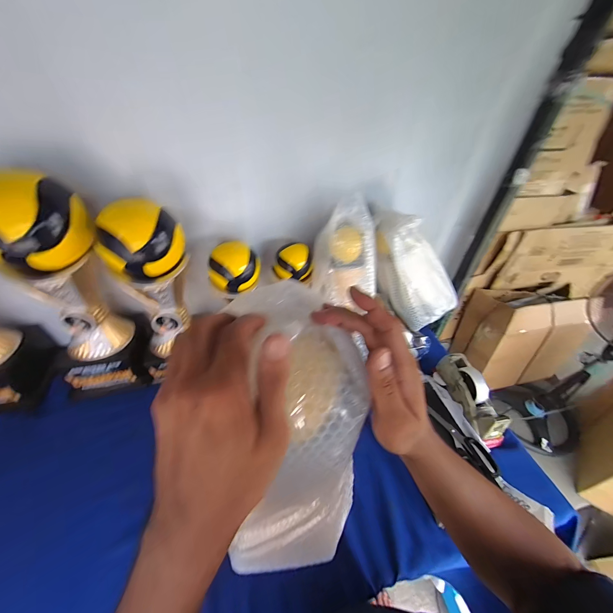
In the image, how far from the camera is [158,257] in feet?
1.80

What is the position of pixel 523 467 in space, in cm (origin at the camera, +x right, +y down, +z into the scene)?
(50.9, 37.7, 63.0)

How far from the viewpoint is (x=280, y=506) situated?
32.9 centimetres

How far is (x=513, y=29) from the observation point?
570 millimetres

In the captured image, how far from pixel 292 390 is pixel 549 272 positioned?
178.3cm

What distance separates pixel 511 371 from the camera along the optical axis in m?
1.72

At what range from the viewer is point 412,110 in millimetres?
763

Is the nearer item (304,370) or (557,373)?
(304,370)

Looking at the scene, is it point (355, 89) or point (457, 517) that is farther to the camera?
point (355, 89)

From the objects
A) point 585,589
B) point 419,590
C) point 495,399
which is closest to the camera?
point 585,589

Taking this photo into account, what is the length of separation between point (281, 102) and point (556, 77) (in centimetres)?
64.4

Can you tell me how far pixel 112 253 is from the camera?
1.673 ft

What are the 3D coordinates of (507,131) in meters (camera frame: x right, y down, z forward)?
(0.469, -0.409, 0.628)

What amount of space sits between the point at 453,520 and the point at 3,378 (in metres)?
0.95

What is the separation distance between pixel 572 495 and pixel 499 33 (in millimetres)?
1721

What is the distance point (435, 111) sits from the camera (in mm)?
734

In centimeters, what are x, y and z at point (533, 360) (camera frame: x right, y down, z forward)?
(132.8, 31.4, 157.1)

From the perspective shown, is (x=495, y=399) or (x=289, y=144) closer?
(x=289, y=144)

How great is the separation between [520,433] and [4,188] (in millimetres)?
2001

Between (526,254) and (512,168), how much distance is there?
92.6cm

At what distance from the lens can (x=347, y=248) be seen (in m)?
0.66

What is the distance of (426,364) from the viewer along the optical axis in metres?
0.80

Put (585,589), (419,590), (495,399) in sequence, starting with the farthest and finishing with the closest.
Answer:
(495,399)
(419,590)
(585,589)
